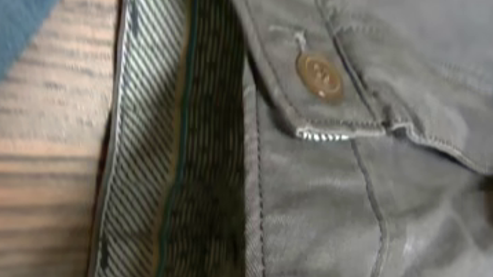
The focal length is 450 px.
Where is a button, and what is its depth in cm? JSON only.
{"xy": [320, 75], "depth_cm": 15.8}
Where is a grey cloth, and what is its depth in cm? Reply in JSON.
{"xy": [475, 255], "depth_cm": 21.5}
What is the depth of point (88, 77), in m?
0.130
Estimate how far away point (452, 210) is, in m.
0.208
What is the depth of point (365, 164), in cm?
18.2
